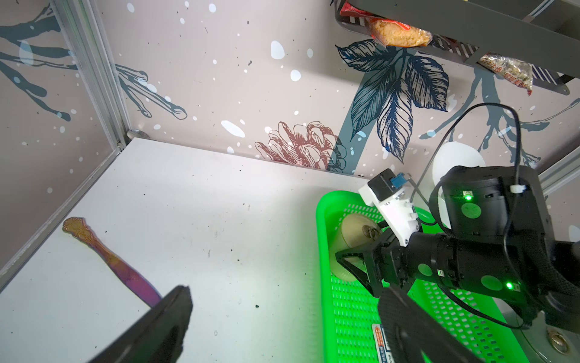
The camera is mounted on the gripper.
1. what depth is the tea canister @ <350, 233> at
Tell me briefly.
Roughly 31.3 cm from the viewpoint.
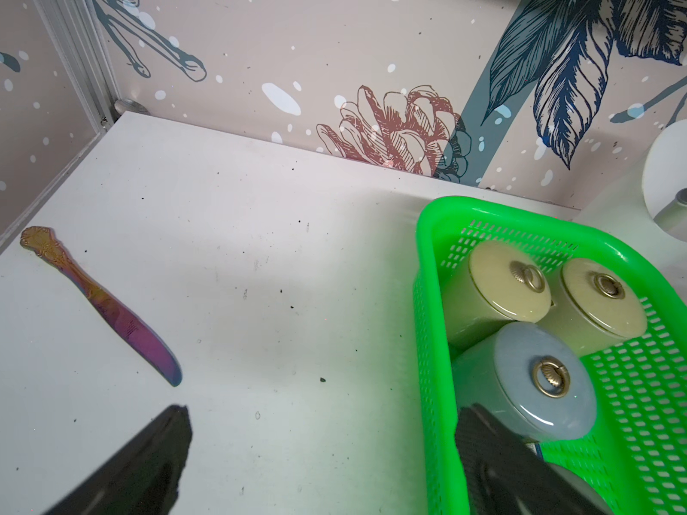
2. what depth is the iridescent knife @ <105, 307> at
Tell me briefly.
Roughly 25.8 cm from the viewpoint.
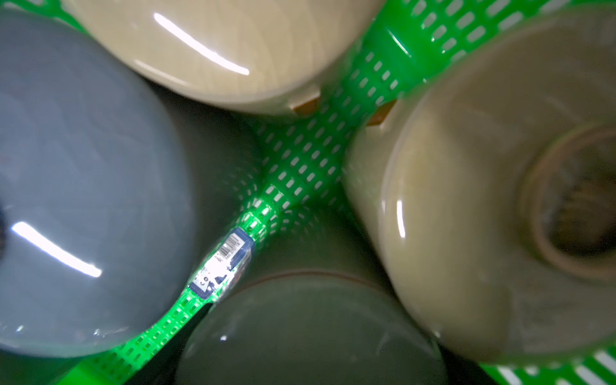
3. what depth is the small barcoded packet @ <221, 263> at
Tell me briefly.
Roughly 14.3 cm from the viewpoint.
